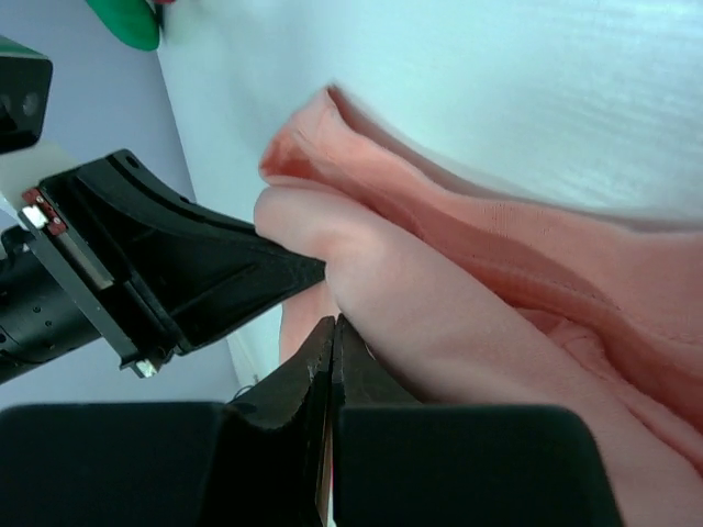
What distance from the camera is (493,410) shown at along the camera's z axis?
3.4cm

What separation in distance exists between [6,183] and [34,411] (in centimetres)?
19.0

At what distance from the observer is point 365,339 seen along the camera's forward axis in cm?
12.9

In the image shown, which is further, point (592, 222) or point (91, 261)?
point (91, 261)

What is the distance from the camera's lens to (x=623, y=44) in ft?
0.254

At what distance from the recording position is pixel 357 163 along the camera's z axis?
6.76 inches

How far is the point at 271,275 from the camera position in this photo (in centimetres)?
21.8

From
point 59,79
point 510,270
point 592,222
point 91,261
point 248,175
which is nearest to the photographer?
point 592,222

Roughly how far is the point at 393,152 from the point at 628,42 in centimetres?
8.5

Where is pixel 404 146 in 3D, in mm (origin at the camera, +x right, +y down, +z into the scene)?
(17, -40, 146)

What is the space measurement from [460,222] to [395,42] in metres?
0.059

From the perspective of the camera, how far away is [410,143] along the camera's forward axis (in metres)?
0.143

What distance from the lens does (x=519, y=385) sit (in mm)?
101

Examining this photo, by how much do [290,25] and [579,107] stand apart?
147 millimetres

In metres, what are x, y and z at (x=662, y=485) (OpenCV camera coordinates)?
(0.061, 0.044, 0.085)

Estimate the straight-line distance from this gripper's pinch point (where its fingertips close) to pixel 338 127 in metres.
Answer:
0.079

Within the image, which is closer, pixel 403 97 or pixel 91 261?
pixel 403 97

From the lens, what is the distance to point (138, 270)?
7.75 inches

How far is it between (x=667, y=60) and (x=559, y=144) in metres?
0.025

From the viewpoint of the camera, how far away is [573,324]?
11.1 cm

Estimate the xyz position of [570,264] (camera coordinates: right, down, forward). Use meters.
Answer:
(0.053, -0.001, 0.106)

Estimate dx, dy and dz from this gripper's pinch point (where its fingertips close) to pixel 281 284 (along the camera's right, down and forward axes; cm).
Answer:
(-3.1, -1.0, 7.2)

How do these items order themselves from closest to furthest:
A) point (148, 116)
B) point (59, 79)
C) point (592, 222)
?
point (592, 222) < point (59, 79) < point (148, 116)

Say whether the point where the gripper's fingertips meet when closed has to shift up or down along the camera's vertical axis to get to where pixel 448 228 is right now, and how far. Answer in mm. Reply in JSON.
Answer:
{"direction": "up", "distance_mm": 32}

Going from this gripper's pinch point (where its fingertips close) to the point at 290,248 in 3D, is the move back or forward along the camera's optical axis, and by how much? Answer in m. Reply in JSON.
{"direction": "forward", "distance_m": 0.050}

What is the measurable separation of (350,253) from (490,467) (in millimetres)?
120

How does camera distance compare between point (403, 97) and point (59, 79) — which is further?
point (59, 79)
